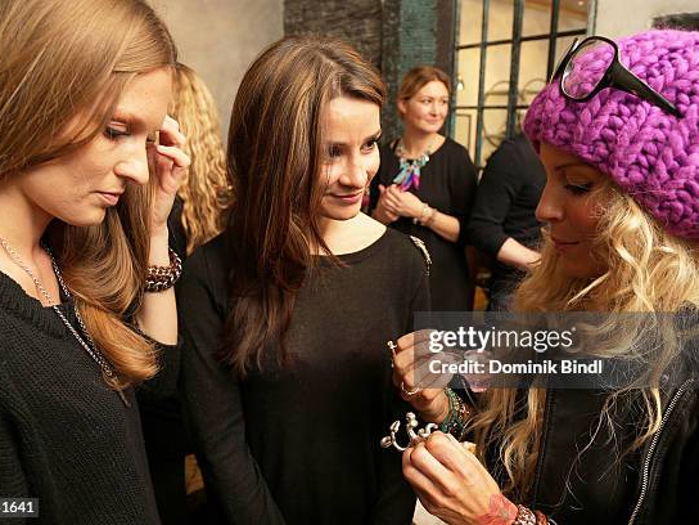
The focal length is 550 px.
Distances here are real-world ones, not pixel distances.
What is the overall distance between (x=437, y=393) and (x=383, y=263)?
300 millimetres

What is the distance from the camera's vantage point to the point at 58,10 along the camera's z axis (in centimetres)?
70

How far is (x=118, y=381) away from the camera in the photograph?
3.05ft

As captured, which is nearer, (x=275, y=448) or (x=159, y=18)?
(x=159, y=18)

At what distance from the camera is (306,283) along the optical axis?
1135 millimetres

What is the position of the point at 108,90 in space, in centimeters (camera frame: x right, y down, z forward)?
(-32, -23, 73)

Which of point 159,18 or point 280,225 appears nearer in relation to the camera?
point 159,18

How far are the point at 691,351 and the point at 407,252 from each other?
579 mm

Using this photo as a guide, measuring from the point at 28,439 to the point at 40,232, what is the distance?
32cm

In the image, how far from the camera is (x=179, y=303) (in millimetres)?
1126

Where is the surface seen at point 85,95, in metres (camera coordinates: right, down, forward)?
(-0.34, -0.22, 0.72)

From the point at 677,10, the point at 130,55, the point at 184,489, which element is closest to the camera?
the point at 130,55

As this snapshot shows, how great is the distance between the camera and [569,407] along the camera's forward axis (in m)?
0.89

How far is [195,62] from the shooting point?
13.1ft

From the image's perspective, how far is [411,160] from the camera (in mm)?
2492

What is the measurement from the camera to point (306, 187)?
41.4 inches

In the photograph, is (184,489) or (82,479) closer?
(82,479)

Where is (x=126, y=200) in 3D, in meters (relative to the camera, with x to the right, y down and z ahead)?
(-0.41, -0.11, 1.01)

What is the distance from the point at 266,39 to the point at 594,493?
14.1 ft

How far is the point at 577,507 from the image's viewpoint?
86 cm

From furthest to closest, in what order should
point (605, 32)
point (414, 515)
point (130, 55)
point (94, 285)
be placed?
point (605, 32), point (414, 515), point (94, 285), point (130, 55)

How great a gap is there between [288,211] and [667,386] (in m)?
0.69

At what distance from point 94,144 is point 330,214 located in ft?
1.56
